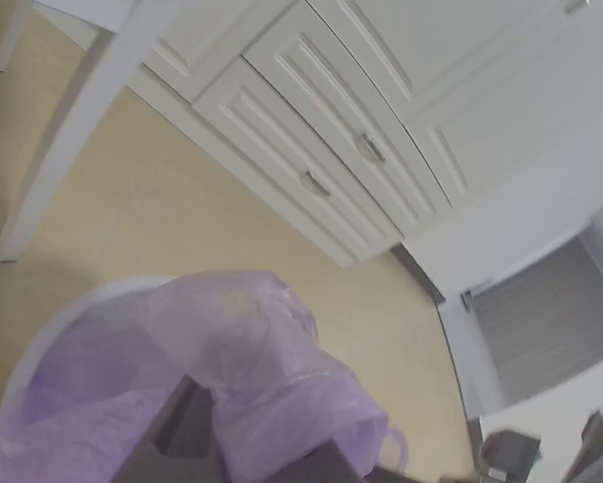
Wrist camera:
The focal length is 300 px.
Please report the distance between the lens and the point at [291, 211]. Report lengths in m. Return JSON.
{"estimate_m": 0.943}

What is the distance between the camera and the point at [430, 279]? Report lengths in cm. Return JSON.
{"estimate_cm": 227.5}

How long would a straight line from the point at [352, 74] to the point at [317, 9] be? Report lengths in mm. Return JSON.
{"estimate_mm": 167}

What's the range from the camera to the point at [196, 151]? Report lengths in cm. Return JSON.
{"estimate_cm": 73.1}

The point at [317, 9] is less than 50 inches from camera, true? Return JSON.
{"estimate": true}

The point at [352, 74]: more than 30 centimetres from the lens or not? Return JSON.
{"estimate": true}

